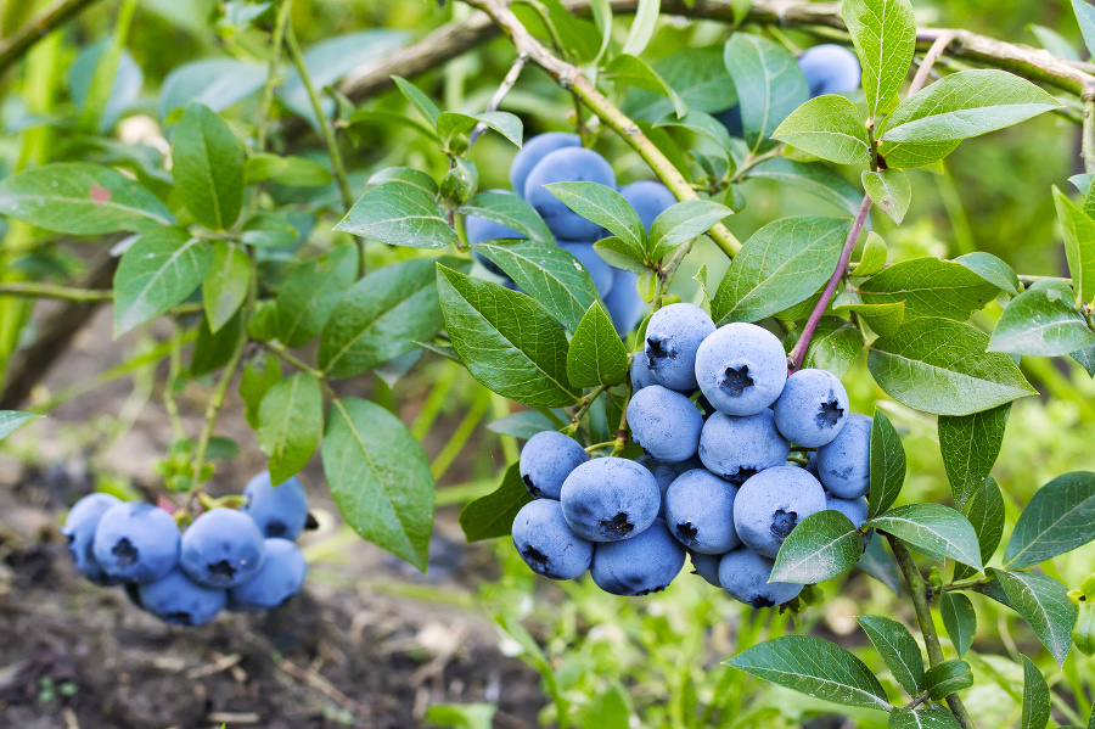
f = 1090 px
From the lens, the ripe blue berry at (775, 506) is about 0.177 m away.
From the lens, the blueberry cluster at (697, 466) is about 0.193 m away.
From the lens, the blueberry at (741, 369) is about 0.175 m away.
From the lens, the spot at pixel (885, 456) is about 0.188 m away.
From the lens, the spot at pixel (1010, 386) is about 0.190 m away.
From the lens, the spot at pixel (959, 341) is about 0.194 m away.
